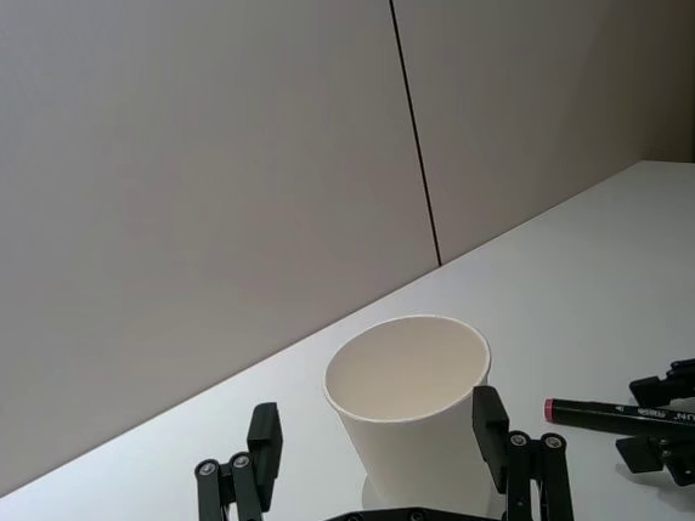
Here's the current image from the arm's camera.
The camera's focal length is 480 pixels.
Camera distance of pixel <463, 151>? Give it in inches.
Looks like 21.6 in.

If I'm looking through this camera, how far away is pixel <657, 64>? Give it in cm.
It's roughly 68.0 cm from the lens.

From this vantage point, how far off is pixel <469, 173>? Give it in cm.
It's about 56.3 cm away.

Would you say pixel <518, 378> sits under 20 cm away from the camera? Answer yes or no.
No

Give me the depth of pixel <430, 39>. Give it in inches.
About 19.2 in from the camera.

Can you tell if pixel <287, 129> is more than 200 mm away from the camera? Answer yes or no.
Yes

